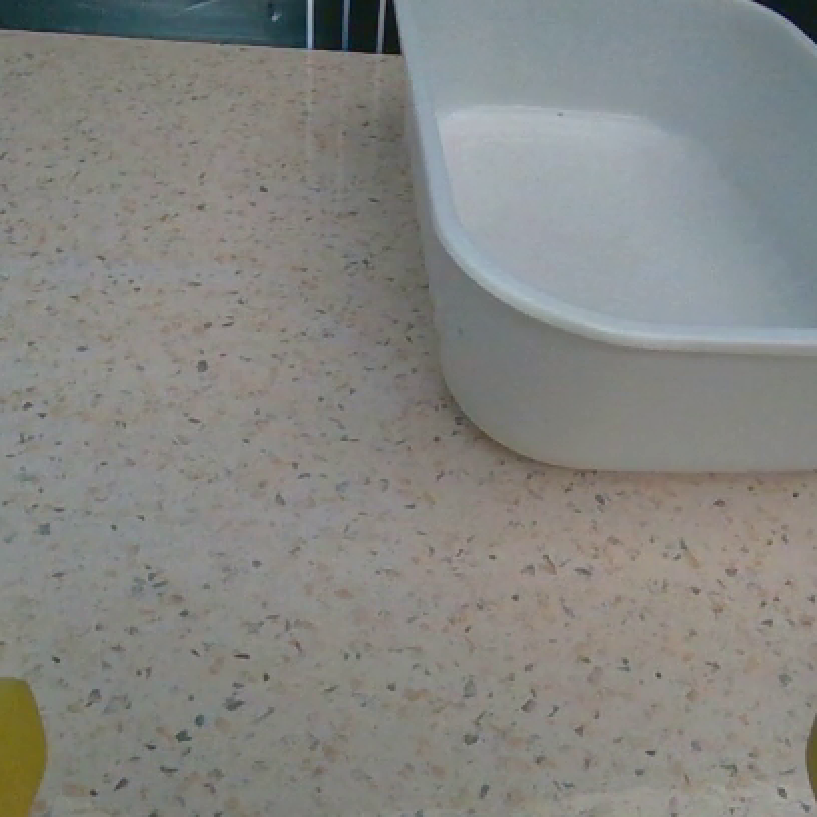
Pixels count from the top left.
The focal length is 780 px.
Query: How far forward until the jaws are level with the white container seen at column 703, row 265, in centimeters? Round it.
Result: Approximately 23 cm
Query: For the next grasp on the white container, shift left or shift right?
Result: Right
